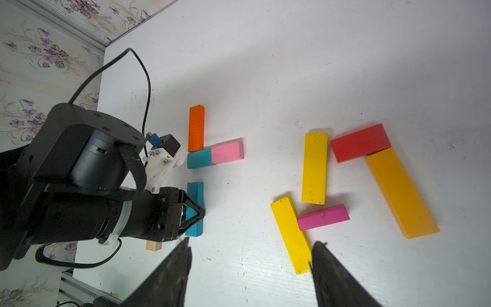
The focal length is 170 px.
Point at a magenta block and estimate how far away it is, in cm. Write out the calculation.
Location: (323, 216)
Edge pixels: (298, 224), (347, 211)
Span in pixels = √((347 - 298)² + (224 - 211)²) = 51 px
True span ≈ 5.9 cm
Distance = focal length · true span / span in pixels = 170 · 5.9 / 51 = 19.7 cm
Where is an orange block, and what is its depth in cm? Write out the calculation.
Location: (196, 127)
Edge pixels: (195, 151), (197, 105)
Span in pixels = √((197 - 195)² + (151 - 105)²) = 46 px
True span ≈ 8.8 cm
Distance = focal length · true span / span in pixels = 170 · 8.8 / 46 = 32.5 cm
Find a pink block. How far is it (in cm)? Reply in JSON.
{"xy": [227, 152], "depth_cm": 29.8}
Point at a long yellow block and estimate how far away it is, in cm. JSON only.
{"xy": [291, 233], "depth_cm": 23.6}
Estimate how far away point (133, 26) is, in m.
0.580
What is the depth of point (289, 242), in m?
0.235
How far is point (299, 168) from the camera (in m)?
0.257
